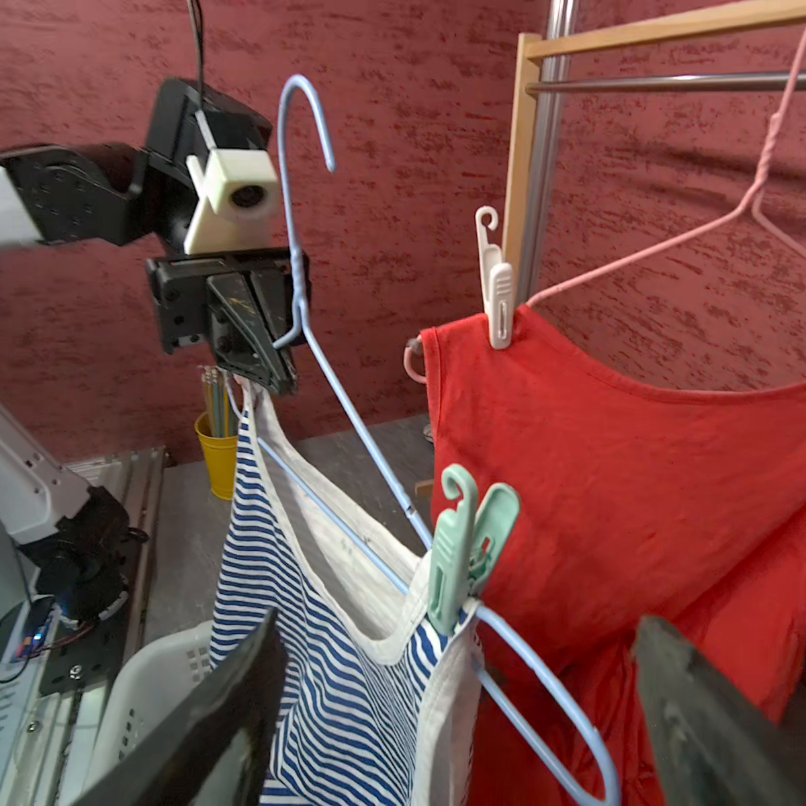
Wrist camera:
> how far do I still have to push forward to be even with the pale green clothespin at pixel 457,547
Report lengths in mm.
40 mm
